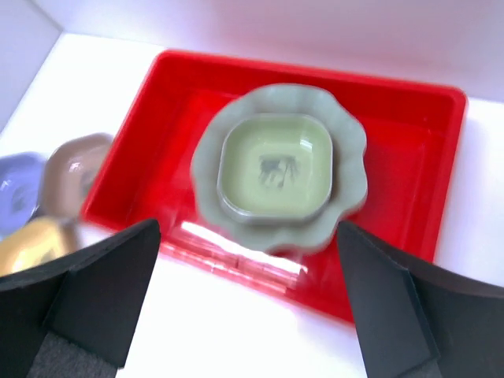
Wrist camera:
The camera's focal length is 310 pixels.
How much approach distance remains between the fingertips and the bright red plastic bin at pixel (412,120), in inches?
around 10.2 inches
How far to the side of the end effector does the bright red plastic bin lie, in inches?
right by 8.4 inches
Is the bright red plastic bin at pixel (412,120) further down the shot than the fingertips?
no
